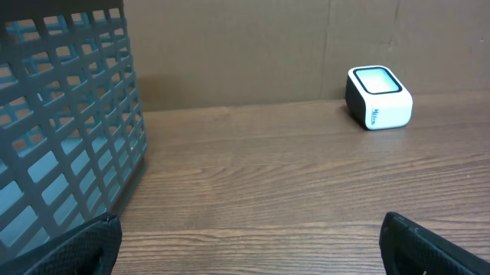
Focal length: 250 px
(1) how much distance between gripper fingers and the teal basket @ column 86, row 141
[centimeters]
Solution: around 22 centimeters
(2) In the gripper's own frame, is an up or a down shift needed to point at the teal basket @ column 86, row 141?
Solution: down
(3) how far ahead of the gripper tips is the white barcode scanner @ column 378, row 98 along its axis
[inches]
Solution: around 14 inches
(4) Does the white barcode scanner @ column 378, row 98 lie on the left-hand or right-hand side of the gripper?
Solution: right
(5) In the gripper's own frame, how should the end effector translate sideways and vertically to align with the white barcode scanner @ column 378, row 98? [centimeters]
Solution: 24 centimeters to the right / 6 centimeters down
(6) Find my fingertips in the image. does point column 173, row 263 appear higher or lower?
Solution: lower
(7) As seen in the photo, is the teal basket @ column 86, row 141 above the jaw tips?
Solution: yes
